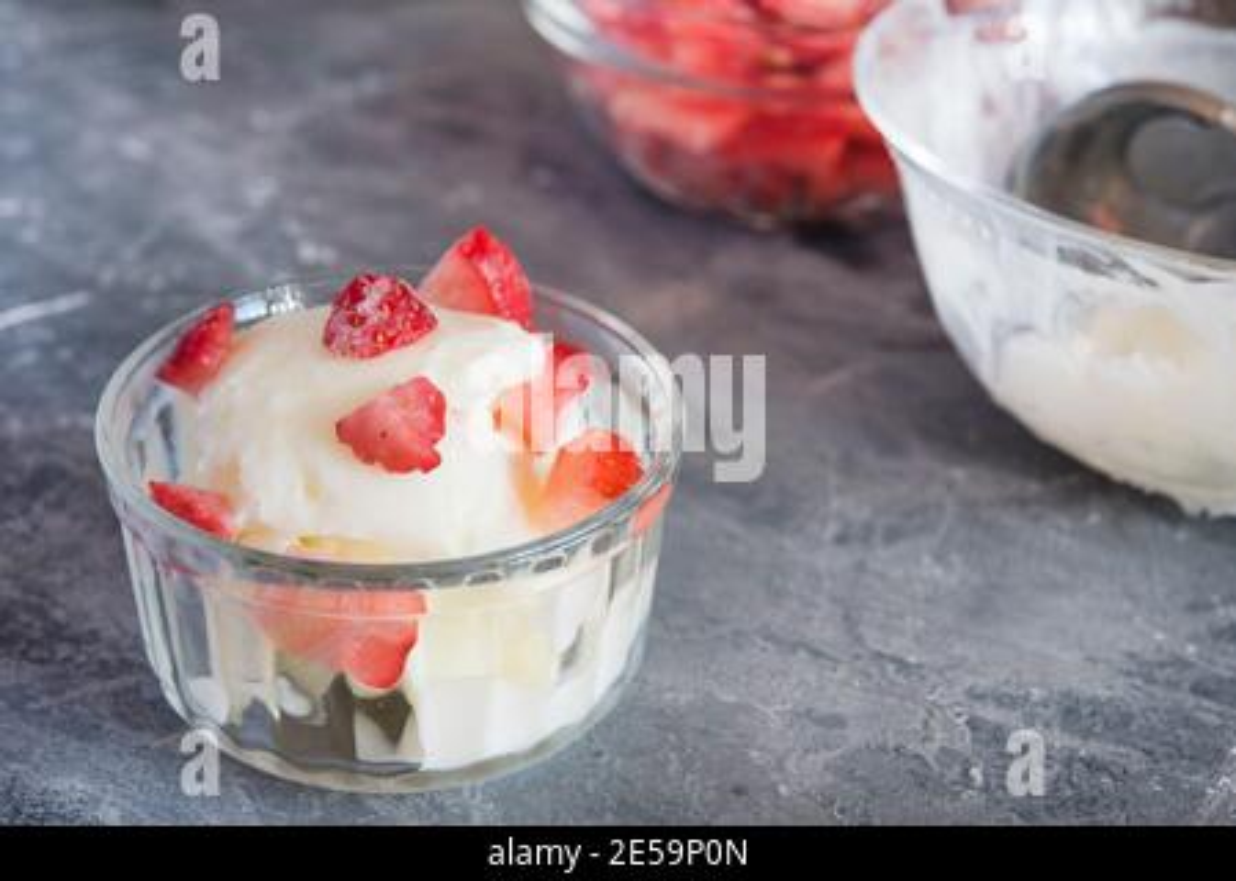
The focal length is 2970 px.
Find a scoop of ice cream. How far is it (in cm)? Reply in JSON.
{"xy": [326, 477], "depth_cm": 51.7}
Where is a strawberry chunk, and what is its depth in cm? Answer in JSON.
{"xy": [342, 629], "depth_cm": 50.8}
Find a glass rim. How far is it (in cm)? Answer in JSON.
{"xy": [392, 571], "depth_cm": 50.4}
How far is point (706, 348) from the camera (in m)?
0.671
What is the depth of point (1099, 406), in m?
0.595
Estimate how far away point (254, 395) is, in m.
0.533
